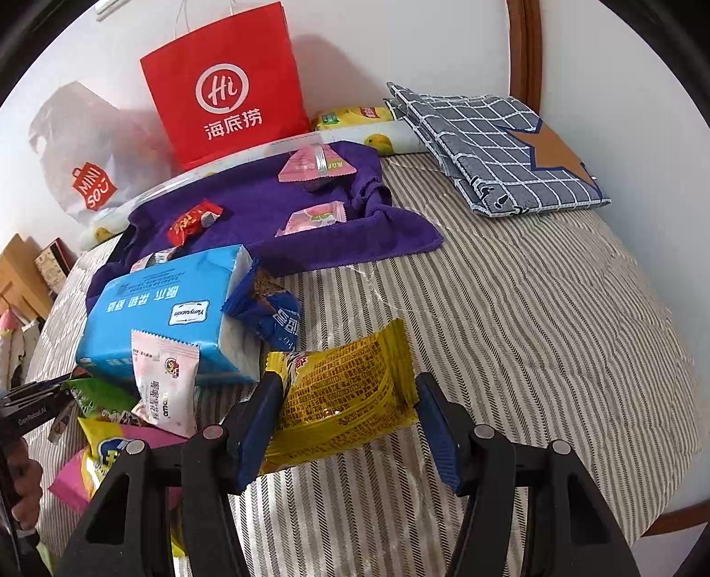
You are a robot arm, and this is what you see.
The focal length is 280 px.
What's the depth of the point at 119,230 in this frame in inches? 13.9 inches.
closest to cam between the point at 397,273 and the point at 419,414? The point at 419,414.
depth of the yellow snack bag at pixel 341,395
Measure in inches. 3.8 inches.
